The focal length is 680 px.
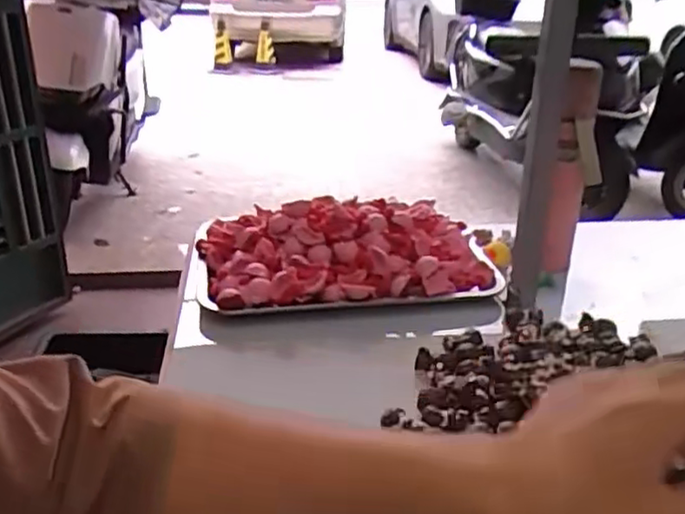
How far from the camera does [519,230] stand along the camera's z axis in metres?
0.741

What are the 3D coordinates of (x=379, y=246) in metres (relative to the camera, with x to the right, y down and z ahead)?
(0.043, -0.013, 0.781)

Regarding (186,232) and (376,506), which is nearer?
(376,506)

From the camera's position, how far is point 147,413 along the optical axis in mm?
361

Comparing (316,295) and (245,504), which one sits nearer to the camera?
(245,504)

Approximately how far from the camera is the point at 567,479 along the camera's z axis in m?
0.336

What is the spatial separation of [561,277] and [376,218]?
24.5 cm

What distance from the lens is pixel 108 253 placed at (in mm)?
2534

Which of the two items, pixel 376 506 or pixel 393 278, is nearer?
pixel 376 506

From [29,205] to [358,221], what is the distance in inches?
62.93

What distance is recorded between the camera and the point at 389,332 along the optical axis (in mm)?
771

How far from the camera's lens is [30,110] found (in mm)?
1982

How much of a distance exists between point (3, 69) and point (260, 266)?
4.881 feet

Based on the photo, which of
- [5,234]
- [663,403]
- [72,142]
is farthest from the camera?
[72,142]

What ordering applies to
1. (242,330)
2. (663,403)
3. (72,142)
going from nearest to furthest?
(663,403) → (242,330) → (72,142)

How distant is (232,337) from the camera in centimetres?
73.7

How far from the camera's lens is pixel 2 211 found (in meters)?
1.955

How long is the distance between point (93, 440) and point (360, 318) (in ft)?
1.378

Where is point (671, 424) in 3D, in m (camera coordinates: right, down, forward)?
(0.164, 0.083, 0.336)

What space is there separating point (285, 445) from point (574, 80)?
527mm

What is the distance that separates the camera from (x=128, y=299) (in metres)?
2.267

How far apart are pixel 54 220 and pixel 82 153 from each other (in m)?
0.622

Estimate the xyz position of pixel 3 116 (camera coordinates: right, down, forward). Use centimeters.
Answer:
(-94.6, -39.2, 188.9)
